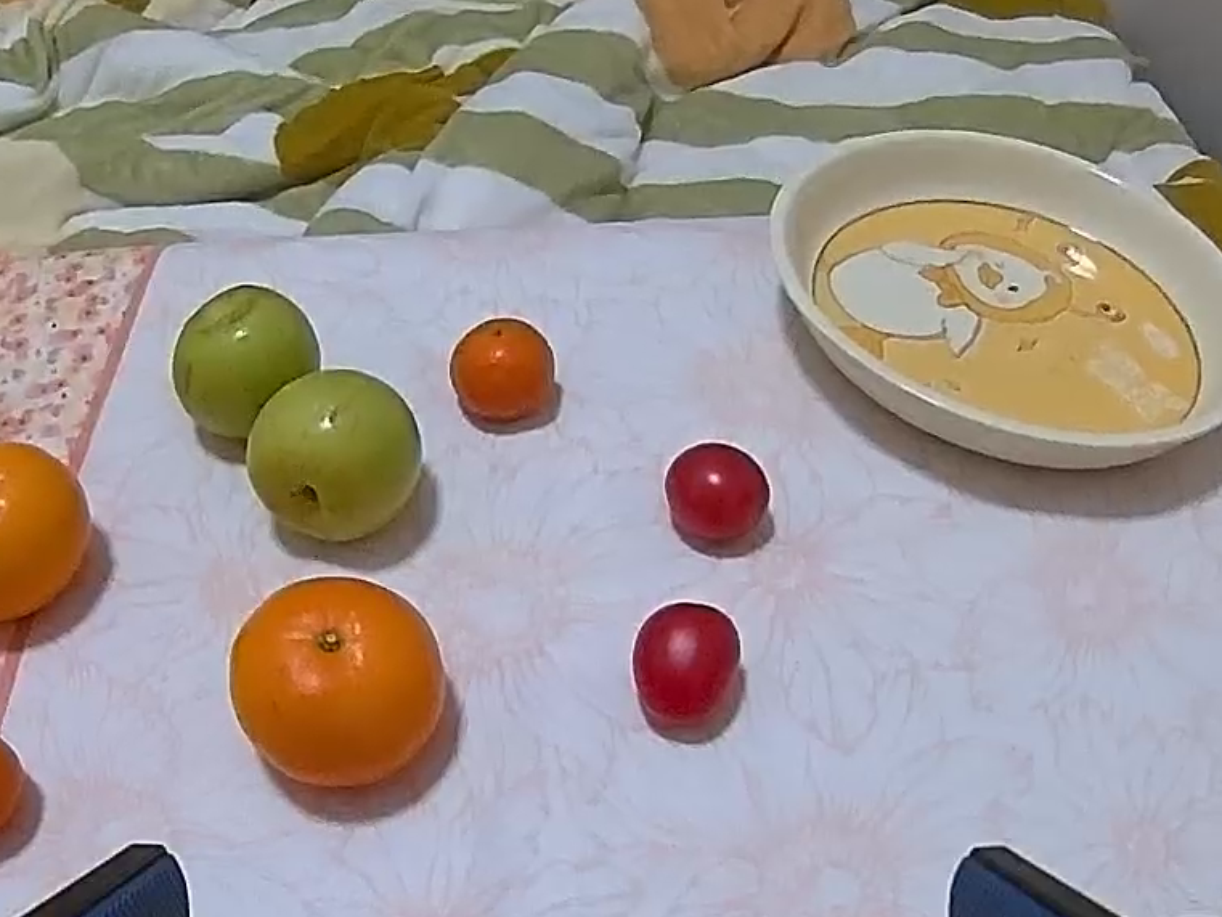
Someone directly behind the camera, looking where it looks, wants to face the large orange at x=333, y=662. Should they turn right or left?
left
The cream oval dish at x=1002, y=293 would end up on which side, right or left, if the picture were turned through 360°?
right
